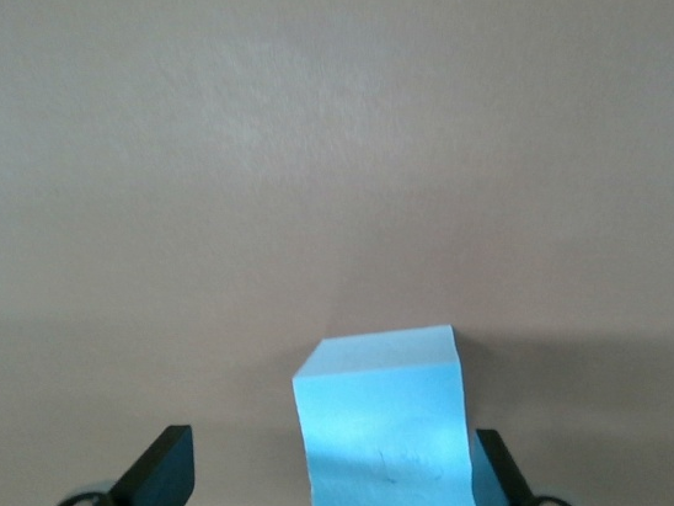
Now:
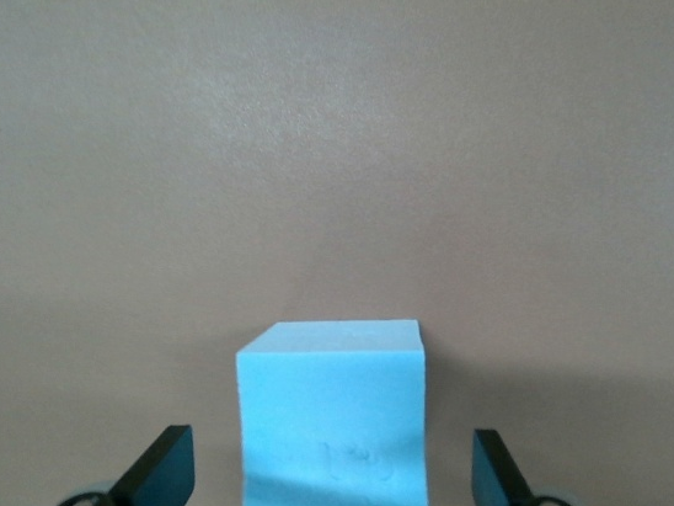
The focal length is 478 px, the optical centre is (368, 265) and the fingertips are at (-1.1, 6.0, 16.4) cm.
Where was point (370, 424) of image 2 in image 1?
[417, 430]
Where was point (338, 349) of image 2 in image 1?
[381, 366]
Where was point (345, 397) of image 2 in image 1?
[393, 409]
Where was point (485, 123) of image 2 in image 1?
[496, 134]
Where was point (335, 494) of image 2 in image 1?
[392, 495]
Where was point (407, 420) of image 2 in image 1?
[449, 423]
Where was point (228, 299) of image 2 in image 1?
[276, 322]
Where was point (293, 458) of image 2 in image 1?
[352, 466]
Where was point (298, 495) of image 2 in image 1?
[360, 498]
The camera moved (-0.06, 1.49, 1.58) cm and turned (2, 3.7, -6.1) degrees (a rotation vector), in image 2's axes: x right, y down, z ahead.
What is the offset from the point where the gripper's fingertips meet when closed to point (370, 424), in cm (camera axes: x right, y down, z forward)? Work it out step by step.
Same point in image 1: (417, 430)
Lens distortion: small
Without the rotation = (417, 430) rotated by (-2, -3.7, 6.1) degrees = (368, 451)
Disparity in y = 451 − 424 = 27 px
Pixels from centre = 451 − 265 = 186 px
Depth = (focal length × move down − pixels from centre × move ahead) ÷ disparity = (478 × 1.49 − 186 × 1.58) ÷ 27 = (712.22 − 293.88) ÷ 27 = 418.34 ÷ 27 = 15.5 cm
Right of the camera = (x − centre x) × depth ÷ focal length = (370 − 368) × 15.5 ÷ 478 = 0.1 cm
Down from the camera = (y − centre y) × depth ÷ focal length = (424 − 265) × 15.5 ÷ 478 = 5.2 cm
From the fingertips = (right, down, depth) − fingertips = (0.1, 5.2, 15.5) − (-1.1, 6.0, 16.4) = (1.2, -0.8, -0.9) cm
Would the fingertips close on that exact spot? yes
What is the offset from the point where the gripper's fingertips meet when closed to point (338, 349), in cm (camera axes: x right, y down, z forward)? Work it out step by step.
Same point in image 1: (381, 366)
Lens distortion: small
Without the rotation = (381, 366) rotated by (-2, -3.7, 6.1) degrees = (338, 383)
Disparity in y = 383 − 349 = 34 px
Pixels from centre = 383 − 265 = 118 px
Depth = (focal length × move down − pixels from centre × move ahead) ÷ disparity = (478 × 1.49 − 118 × 1.58) ÷ 34 = (712.22 − 186.44) ÷ 34 = 525.78 ÷ 34 = 15.5 cm
Right of the camera = (x − centre x) × depth ÷ focal length = (338 − 368) × 15.5 ÷ 478 = -1.0 cm
Down from the camera = (y − centre y) × depth ÷ focal length = (349 − 265) × 15.5 ÷ 478 = 2.7 cm
From the fingertips = (right, down, depth) − fingertips = (-1.0, 2.7, 15.5) − (-1.1, 6.0, 16.4) = (0.1, -3.3, -0.9) cm
Would the fingertips close on that exact spot? no
